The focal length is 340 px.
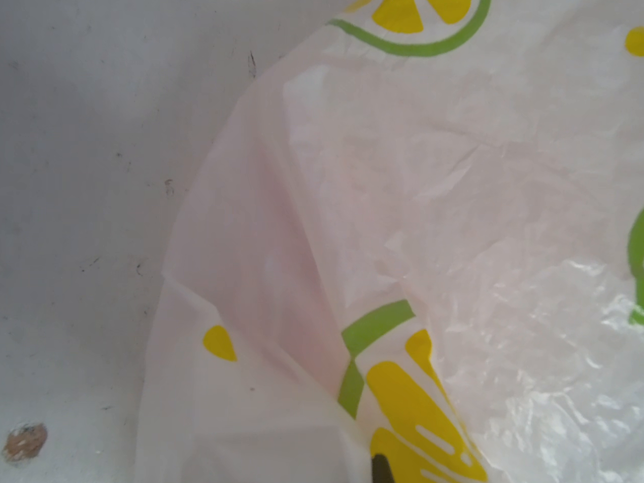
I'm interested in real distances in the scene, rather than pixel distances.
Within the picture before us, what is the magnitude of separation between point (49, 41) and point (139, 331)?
0.101 m

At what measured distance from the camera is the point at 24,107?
12.4cm

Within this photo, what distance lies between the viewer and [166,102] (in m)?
0.150

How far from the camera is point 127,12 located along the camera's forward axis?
0.145 metres

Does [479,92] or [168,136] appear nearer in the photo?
[479,92]

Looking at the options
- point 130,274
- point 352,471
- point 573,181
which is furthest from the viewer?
point 130,274

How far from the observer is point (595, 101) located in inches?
4.66

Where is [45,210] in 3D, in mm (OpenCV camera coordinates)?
(-95, -9, 125)

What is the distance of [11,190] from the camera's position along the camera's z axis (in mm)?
121

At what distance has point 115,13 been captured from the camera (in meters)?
0.143

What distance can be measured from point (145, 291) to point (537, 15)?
17.8 centimetres

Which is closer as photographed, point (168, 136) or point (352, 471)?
point (352, 471)

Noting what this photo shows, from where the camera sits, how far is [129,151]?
140 mm

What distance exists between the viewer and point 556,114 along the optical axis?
118 mm

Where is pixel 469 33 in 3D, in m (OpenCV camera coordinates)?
(0.054, -0.070, 0.125)

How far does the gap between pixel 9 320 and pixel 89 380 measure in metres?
0.031

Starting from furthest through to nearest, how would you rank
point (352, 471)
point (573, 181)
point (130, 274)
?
point (130, 274)
point (573, 181)
point (352, 471)

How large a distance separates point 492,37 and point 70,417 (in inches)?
7.78

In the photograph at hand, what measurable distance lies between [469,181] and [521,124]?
2.8cm

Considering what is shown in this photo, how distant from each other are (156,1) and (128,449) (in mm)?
168

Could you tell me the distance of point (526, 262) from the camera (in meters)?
0.109

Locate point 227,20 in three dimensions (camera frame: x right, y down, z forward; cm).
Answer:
(-4.3, -9.5, 16.9)
